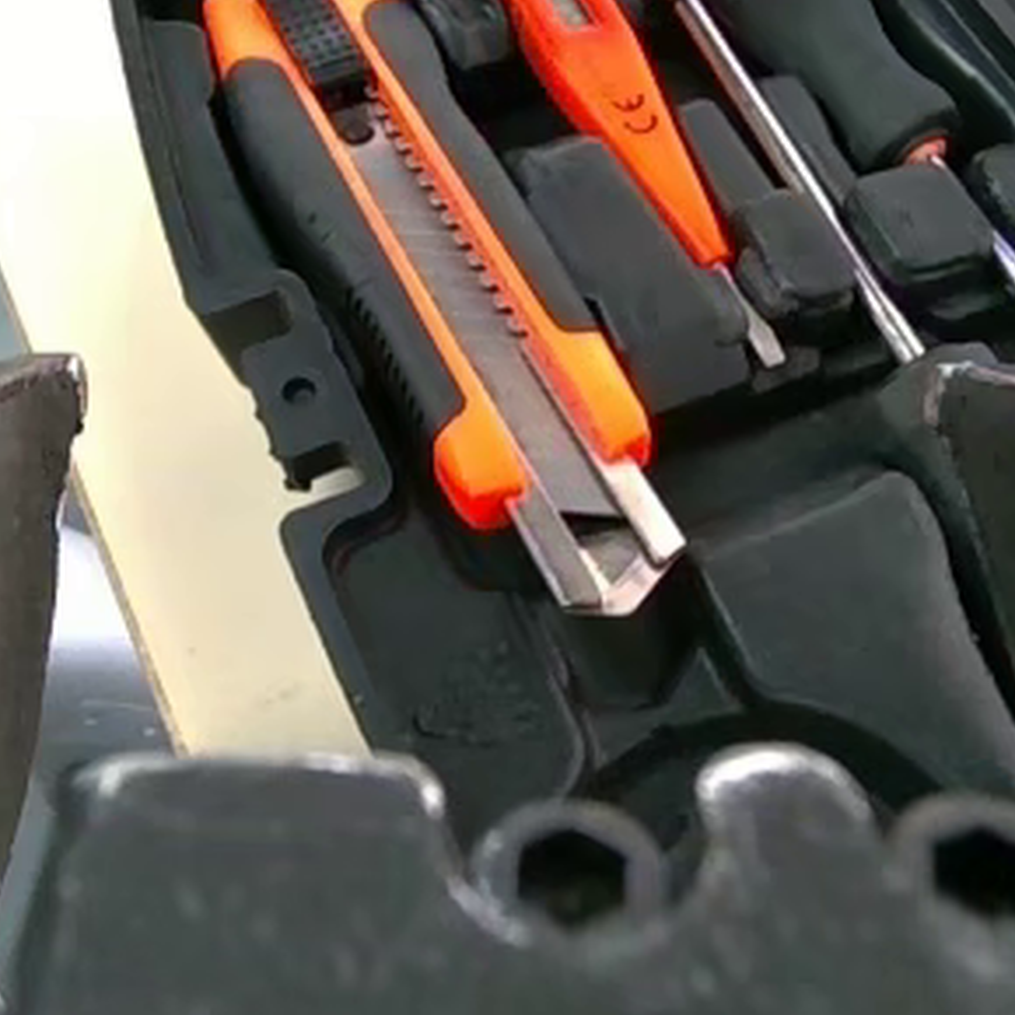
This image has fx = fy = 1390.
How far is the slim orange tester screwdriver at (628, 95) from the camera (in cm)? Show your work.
Physical size: about 1.6 cm
Endpoints: (574, 122), (659, 80)
Size in the image = sqrt((659 - 574)^2 + (122 - 80)^2) = 95 px
Distance from the camera = focal length * physical size / size in the image = 1390 * 1.6 / 95 = 23.4 cm
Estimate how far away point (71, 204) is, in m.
0.250
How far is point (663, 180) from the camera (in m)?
0.224
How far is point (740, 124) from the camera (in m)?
0.237
